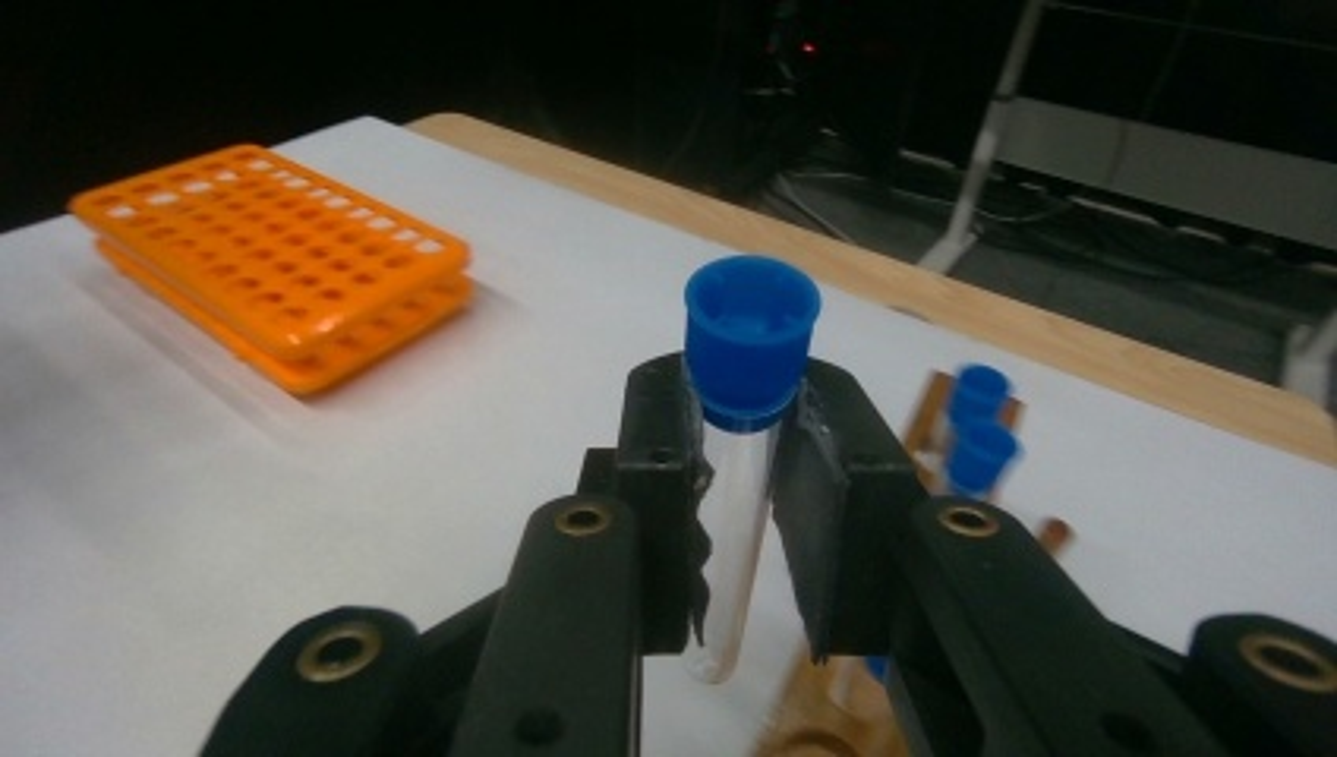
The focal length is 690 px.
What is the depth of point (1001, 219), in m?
1.81
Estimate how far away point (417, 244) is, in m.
0.40
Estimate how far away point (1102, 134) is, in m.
1.42
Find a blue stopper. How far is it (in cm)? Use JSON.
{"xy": [755, 298], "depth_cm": 8.6}
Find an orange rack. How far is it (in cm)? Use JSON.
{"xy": [297, 269], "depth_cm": 37.9}
